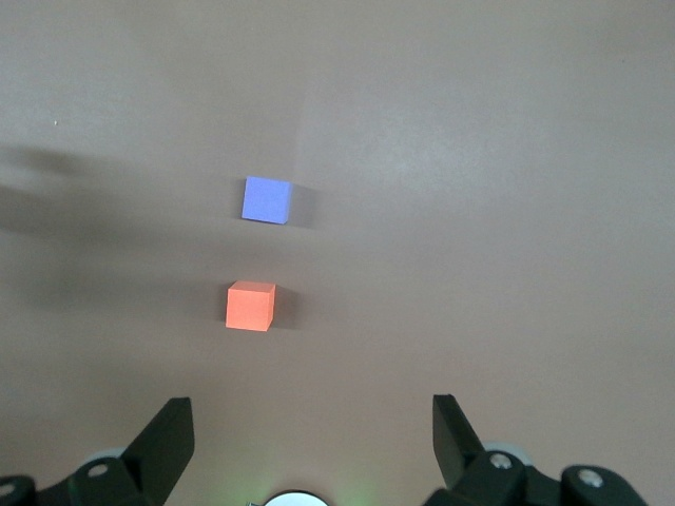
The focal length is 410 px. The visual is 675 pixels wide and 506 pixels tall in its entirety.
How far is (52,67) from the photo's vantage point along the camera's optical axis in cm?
61.2

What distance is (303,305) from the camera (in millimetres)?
670

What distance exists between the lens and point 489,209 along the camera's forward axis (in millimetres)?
643

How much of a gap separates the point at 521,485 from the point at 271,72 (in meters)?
0.629

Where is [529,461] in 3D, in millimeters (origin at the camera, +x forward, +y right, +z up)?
(713, 334, -364)

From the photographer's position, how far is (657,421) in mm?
700

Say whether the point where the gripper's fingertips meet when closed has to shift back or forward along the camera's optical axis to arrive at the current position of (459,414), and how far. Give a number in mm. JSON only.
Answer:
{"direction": "back", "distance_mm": 33}

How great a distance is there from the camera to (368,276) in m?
0.662

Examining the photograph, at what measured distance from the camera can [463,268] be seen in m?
0.659

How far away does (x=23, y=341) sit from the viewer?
0.681 m

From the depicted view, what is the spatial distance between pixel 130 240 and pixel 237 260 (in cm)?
17.6

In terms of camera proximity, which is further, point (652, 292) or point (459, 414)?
point (652, 292)

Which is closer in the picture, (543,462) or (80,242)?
(80,242)

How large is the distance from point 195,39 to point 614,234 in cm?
71.8

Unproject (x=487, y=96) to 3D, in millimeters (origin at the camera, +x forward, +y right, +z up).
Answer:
(615, 224, 240)

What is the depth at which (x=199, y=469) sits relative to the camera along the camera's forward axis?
718 millimetres

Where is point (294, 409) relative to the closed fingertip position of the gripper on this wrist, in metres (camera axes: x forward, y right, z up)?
(0.536, -0.067, -0.206)

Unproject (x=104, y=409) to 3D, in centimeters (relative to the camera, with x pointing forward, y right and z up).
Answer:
(70.0, -40.7, -26.8)

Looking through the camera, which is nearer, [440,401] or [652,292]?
[440,401]

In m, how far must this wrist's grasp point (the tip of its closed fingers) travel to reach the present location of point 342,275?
0.499

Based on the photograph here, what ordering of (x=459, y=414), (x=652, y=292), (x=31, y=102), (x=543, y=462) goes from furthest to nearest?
(x=543, y=462) → (x=652, y=292) → (x=31, y=102) → (x=459, y=414)

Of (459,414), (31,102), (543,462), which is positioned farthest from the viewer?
(543,462)

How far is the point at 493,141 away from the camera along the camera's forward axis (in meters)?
0.627

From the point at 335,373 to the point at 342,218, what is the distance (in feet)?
0.858

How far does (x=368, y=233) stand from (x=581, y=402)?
1.543 feet

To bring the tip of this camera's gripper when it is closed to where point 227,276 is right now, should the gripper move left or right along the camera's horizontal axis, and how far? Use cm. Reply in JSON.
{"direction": "left", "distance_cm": 17.3}

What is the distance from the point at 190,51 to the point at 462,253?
1.711 feet
